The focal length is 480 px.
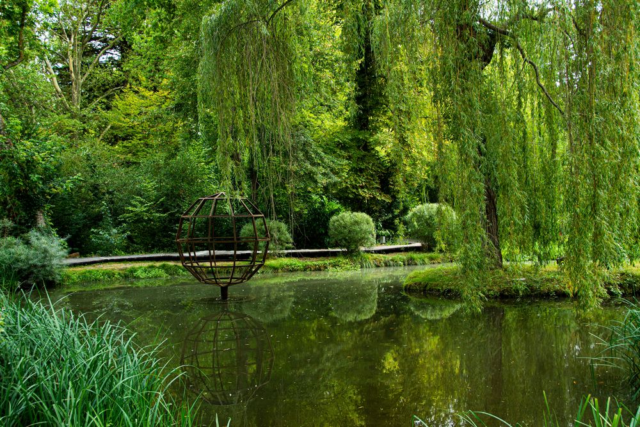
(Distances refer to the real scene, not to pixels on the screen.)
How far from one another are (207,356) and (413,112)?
10.0 ft

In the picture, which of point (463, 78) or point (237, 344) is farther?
point (237, 344)

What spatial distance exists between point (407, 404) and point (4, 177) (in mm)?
9588

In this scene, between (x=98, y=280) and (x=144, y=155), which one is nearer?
(x=98, y=280)

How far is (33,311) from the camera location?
326cm

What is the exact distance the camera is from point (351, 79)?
5.99 metres

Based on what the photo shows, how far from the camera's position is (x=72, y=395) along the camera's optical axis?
216cm

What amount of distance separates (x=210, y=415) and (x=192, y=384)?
68 centimetres

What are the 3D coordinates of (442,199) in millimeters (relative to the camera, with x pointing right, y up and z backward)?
(1020, 117, -3988)

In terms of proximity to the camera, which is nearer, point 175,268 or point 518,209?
point 518,209

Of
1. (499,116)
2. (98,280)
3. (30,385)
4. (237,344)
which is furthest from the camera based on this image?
(98,280)

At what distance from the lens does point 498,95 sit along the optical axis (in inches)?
148

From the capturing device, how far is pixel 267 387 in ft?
12.6

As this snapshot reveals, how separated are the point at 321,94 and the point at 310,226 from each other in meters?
4.31

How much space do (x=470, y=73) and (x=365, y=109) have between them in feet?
34.0

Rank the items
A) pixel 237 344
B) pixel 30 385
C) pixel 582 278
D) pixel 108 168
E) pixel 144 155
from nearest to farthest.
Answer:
pixel 30 385
pixel 582 278
pixel 237 344
pixel 108 168
pixel 144 155

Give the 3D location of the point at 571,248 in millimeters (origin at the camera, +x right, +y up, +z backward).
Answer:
(1601, -224, -3055)

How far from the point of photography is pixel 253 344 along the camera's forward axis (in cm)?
520

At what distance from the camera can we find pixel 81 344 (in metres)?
3.01

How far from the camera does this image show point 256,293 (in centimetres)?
878

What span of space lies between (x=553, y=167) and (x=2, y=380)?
14.8 ft

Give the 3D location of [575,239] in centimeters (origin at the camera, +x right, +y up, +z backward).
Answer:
(162, -16, -304)

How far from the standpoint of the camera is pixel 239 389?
3.85m
